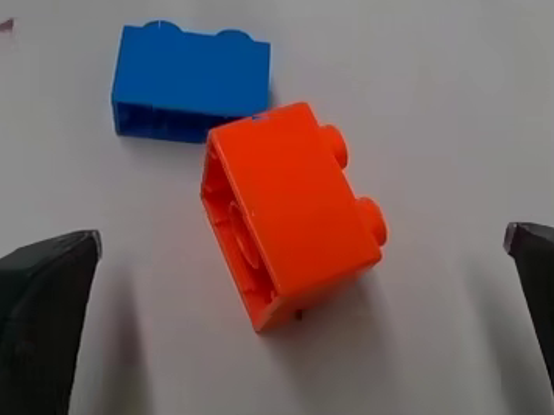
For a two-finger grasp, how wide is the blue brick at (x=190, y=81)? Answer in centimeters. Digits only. 3.2
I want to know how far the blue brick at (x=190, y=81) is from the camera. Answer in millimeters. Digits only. 127
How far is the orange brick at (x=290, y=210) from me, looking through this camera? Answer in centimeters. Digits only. 10.2
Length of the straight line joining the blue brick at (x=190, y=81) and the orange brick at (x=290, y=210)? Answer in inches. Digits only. 1.6
